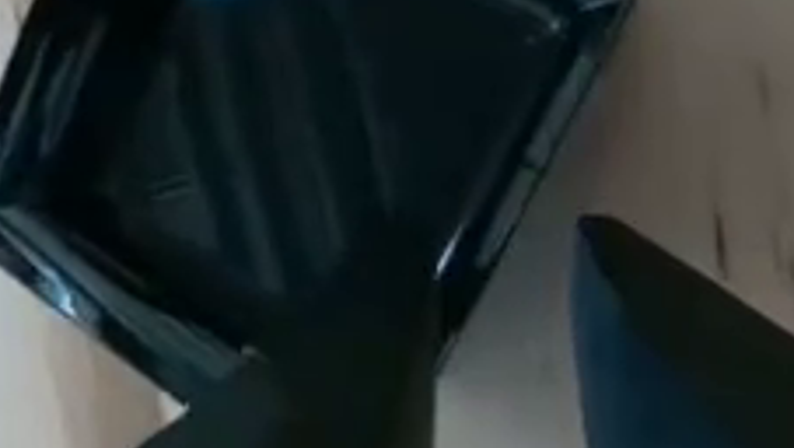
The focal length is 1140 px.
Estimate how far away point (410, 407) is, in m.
0.073
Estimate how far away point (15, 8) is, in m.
0.148
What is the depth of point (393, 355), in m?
0.074
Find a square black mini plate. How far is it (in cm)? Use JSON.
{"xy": [313, 50], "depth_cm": 11.8}
